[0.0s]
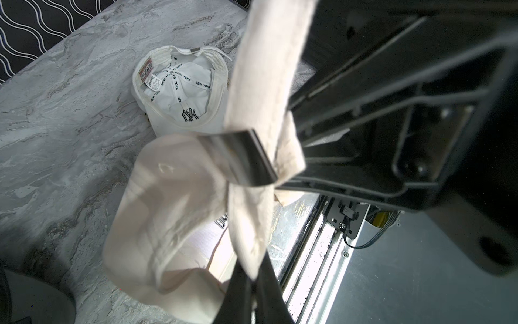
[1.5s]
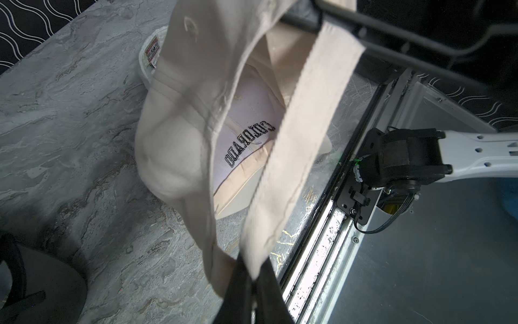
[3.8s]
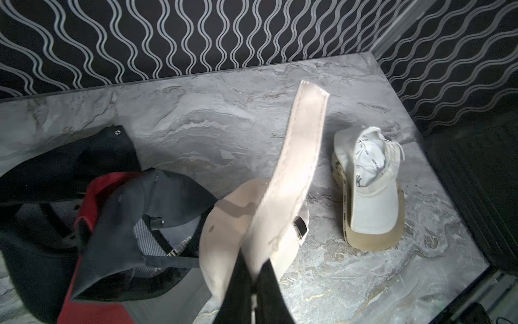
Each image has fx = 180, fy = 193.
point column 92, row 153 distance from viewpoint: 32.7cm.
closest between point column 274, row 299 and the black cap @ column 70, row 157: Point column 274, row 299.
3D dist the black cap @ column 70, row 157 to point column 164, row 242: 20.2cm.
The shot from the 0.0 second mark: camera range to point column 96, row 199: 34.6cm.
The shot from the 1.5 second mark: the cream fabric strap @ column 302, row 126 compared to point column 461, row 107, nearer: The cream fabric strap @ column 302, row 126.
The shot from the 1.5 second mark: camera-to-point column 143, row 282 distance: 31.2cm.
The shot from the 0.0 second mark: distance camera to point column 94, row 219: 33.6cm.
